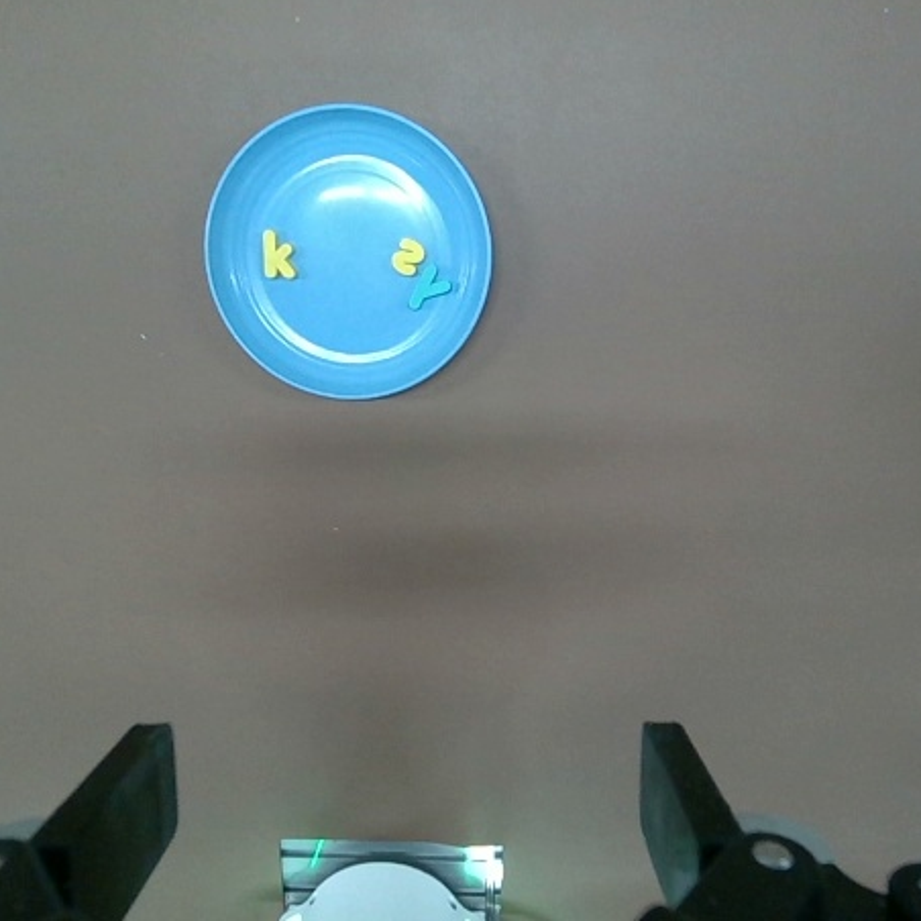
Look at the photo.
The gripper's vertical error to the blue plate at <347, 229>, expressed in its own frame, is 176 mm up.
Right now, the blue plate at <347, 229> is 449 mm from the gripper tips.
